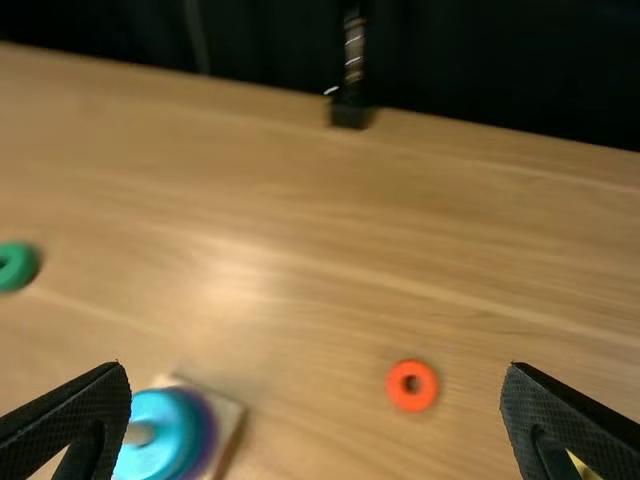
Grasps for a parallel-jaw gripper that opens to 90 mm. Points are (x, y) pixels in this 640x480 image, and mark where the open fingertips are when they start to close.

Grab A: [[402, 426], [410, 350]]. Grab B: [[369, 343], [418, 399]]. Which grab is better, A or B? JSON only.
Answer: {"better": "A", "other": "finger_hits_object"}

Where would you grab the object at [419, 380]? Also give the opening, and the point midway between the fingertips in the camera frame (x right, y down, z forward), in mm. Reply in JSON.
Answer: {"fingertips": [[385, 357], [434, 417]], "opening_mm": 63, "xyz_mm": [85, 128, 342]}

